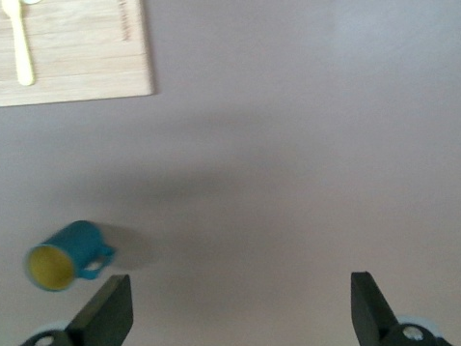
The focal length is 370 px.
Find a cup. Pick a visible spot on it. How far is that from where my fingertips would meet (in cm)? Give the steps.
Where the fingertips would meet: at (243, 276), depth ~ 16.4 cm
Cup: at (75, 252), depth ~ 58.0 cm
Ahead = object depth - fingertip depth = 58.0 - 16.4 = 41.6 cm
Right of the fingertips ~ -28.9 cm
Down from the fingertips ~ 11.5 cm
Total distance = sqrt(ahead**2 + right**2 + down**2) = sqrt(41.6**2 + (-28.9)**2 + 11.5**2) = 51.9 cm
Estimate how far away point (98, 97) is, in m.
0.603
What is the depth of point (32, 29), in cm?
58.6
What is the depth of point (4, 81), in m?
0.608
